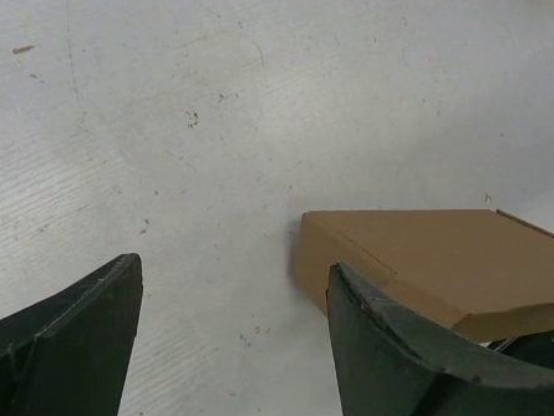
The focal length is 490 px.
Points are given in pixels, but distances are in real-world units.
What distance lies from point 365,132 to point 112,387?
0.999 feet

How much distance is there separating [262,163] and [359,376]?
0.252 metres

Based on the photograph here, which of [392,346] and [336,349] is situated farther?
[336,349]

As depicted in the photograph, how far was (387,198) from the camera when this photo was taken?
38.6cm

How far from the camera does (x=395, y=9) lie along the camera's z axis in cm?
41.0

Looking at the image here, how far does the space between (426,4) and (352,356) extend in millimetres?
393

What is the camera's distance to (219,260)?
0.324m

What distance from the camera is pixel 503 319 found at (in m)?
0.232

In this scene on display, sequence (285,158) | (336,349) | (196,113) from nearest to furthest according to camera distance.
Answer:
(336,349), (196,113), (285,158)

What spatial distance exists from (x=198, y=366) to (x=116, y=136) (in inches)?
6.14

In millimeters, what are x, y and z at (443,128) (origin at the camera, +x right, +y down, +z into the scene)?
(139, -66, 418)

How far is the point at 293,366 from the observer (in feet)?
1.109

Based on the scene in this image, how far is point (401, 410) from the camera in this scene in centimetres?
7.5

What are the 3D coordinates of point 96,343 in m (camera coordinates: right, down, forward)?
(-0.040, 0.030, 0.106)

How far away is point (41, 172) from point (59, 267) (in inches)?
2.26

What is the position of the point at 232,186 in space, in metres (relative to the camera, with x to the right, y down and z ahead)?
(-0.031, -0.015, 0.334)

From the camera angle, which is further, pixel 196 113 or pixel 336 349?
pixel 196 113

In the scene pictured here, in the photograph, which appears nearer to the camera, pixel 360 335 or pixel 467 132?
pixel 360 335

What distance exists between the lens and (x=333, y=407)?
34.8 cm

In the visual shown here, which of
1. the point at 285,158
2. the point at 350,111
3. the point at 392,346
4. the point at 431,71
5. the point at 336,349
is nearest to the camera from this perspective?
the point at 392,346

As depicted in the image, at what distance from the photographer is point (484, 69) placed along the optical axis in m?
0.445

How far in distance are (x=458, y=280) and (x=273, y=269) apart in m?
0.129

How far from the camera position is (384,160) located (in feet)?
1.276
